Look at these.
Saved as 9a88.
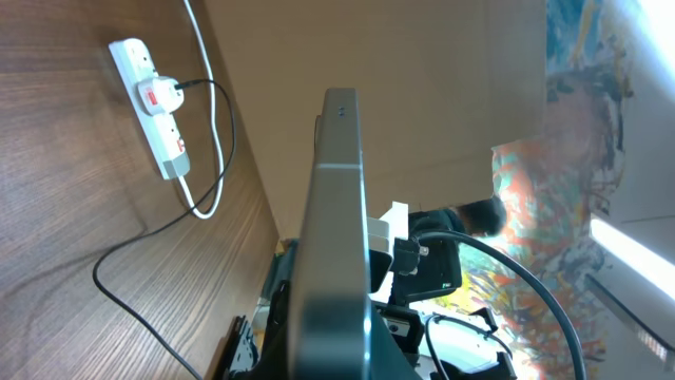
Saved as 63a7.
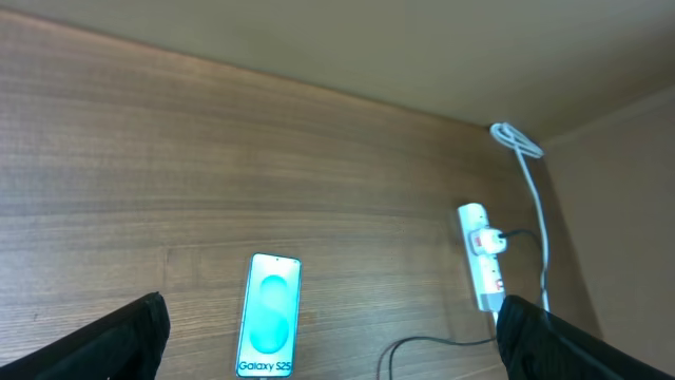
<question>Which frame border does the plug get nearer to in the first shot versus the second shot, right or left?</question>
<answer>Left.</answer>
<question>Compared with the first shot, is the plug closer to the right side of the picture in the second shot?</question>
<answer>Yes.</answer>
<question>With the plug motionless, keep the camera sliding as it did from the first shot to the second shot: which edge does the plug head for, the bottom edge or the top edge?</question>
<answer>The bottom edge.</answer>
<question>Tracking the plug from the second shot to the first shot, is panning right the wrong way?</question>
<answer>Yes.</answer>
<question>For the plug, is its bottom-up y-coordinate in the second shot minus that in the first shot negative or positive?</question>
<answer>Negative.</answer>
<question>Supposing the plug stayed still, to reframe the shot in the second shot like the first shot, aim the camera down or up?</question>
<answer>Down.</answer>
